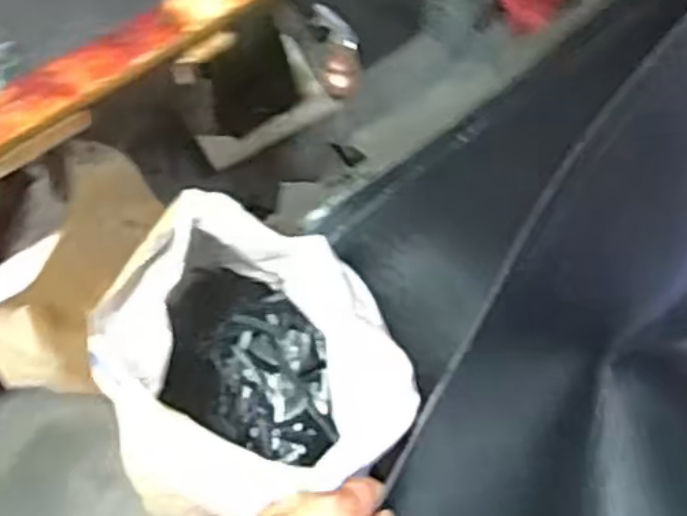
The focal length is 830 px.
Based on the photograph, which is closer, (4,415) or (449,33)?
(4,415)

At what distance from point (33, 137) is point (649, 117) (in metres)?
0.526

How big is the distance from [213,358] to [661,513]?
662mm

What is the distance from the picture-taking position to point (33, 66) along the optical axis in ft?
2.274

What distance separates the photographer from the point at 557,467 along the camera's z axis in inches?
28.70

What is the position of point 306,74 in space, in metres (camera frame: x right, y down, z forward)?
(-0.073, -0.363, 1.630)

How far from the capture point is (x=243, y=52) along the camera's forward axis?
5.165ft

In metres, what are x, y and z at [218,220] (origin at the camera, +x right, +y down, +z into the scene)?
(-0.158, -0.048, 1.044)

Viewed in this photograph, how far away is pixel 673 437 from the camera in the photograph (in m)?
0.736

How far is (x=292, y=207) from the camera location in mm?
1375

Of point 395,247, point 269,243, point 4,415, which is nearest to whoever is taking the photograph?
point 269,243

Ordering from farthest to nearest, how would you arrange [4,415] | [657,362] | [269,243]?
[4,415] > [269,243] > [657,362]

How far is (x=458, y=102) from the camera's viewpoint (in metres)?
1.643

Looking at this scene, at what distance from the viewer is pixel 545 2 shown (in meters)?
1.633

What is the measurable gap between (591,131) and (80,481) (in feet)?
3.552

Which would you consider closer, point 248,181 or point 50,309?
point 50,309

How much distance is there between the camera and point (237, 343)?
3.939ft

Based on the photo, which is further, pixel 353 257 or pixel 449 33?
pixel 449 33

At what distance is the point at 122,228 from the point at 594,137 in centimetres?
84.9

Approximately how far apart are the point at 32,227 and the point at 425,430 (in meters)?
0.549

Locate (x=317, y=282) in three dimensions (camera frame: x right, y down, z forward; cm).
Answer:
(-3.3, 2.9, 103.9)

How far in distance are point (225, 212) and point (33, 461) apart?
677mm

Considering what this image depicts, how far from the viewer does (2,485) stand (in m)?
1.419
